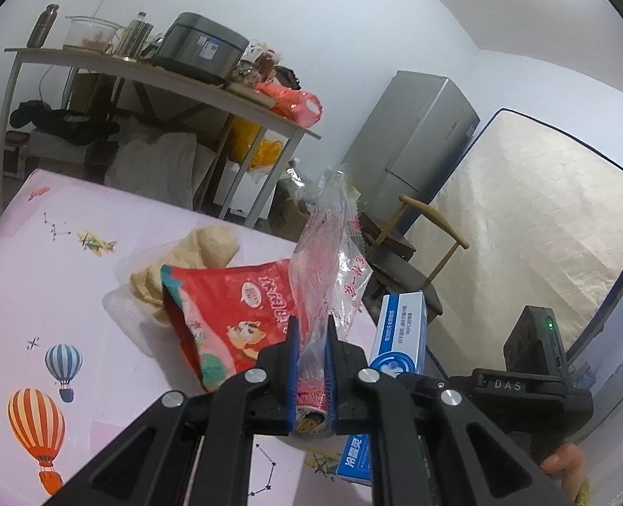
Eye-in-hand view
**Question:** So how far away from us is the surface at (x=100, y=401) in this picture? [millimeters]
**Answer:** 150

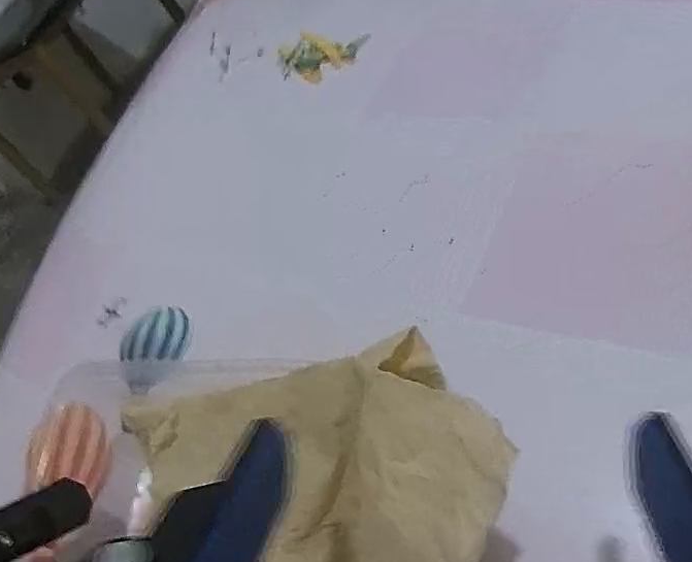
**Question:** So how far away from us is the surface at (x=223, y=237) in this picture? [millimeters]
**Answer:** 249

